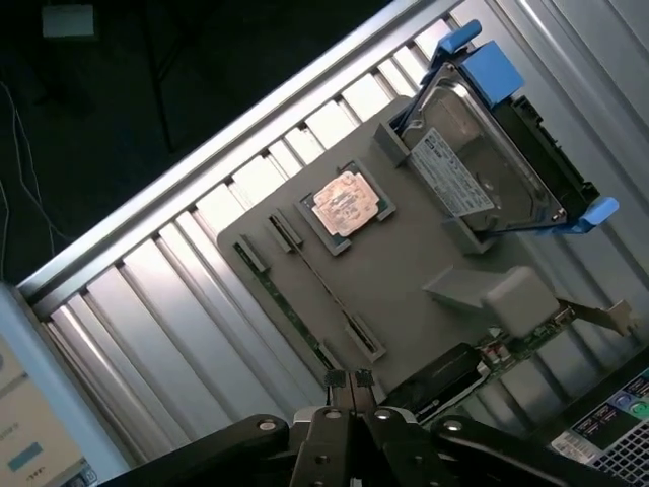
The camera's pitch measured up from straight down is 2 deg.
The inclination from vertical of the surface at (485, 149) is 1 deg.
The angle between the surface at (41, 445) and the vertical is 87 deg.
